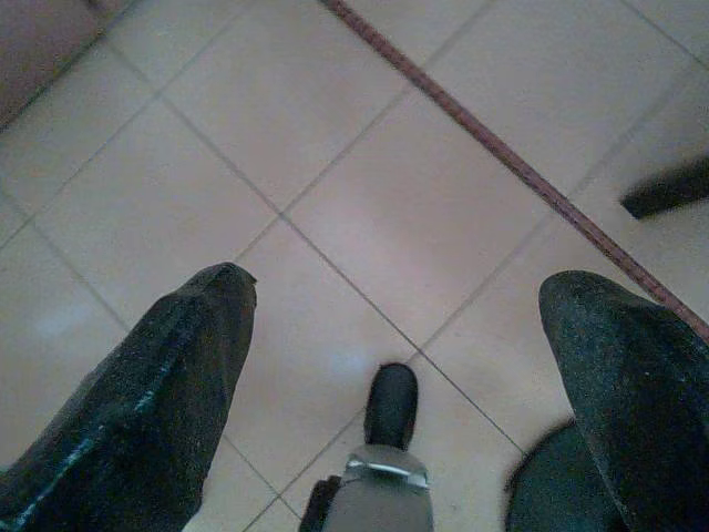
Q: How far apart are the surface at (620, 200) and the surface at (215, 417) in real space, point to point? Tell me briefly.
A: Estimated: 0.714 m.
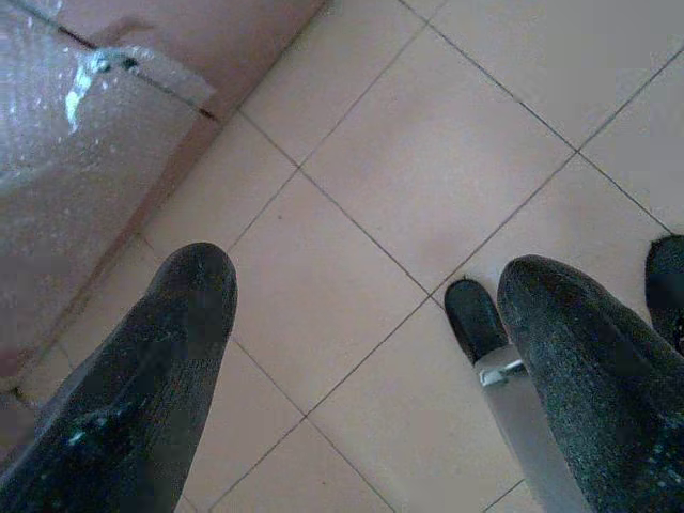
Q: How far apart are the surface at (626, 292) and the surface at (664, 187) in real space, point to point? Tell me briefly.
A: Estimated: 0.146 m.
